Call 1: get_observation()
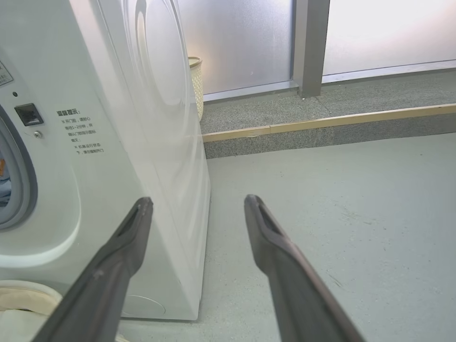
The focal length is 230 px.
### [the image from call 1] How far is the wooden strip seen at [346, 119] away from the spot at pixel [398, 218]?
Straight-line distance, the wooden strip seen at [346, 119] to the spot at pixel [398, 218]: 16.0 inches.

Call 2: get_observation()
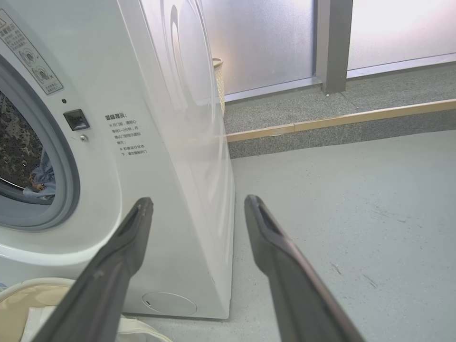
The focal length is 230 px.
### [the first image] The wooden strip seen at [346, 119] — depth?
The wooden strip seen at [346, 119] appears at a camera distance of 36.3 inches.

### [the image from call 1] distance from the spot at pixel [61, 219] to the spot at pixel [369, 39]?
From the spot at pixel [61, 219] to the spot at pixel [369, 39] it is 50.6 inches.

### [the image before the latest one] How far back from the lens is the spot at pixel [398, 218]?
From the lens, the spot at pixel [398, 218] is about 26.1 inches away.

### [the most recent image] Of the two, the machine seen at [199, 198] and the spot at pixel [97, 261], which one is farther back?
From the camera's viewpoint, the farther of the machine seen at [199, 198] and the spot at pixel [97, 261] is the machine seen at [199, 198].

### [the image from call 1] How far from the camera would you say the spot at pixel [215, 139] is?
From the look of it, the spot at pixel [215, 139] is 37.3 inches from the camera.

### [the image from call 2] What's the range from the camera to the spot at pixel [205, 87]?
The spot at pixel [205, 87] sits 18.5 inches from the camera.

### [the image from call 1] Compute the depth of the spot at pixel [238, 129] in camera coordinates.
From where the picture was taken, the spot at pixel [238, 129] is about 37.0 inches away.

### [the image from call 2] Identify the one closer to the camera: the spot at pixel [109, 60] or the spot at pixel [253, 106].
Of the two, the spot at pixel [109, 60] and the spot at pixel [253, 106], the one nearest the camera is the spot at pixel [109, 60].

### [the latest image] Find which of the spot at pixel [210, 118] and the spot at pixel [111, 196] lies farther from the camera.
Between the spot at pixel [210, 118] and the spot at pixel [111, 196], the one lying at greater depth is the spot at pixel [210, 118].

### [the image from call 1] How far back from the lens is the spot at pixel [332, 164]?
The distance from the camera to the spot at pixel [332, 164] is 34.6 inches.

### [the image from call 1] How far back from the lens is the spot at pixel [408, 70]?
The spot at pixel [408, 70] lies at roughly 43.1 inches from the camera.

